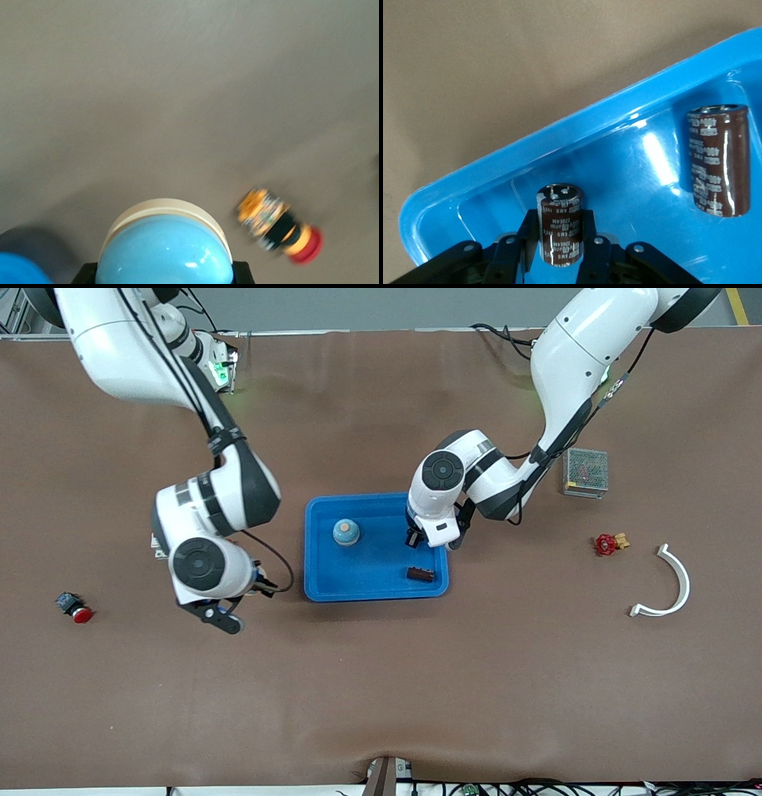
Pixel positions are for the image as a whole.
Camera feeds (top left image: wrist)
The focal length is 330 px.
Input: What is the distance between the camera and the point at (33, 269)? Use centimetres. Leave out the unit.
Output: 24.4
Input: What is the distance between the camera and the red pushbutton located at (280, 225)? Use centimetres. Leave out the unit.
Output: 28.1
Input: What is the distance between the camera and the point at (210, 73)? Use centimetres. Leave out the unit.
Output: 27.1
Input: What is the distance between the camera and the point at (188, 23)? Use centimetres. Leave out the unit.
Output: 25.9
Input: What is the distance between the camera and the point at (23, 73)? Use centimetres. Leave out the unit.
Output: 24.3
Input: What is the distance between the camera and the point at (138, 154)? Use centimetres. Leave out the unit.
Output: 27.4
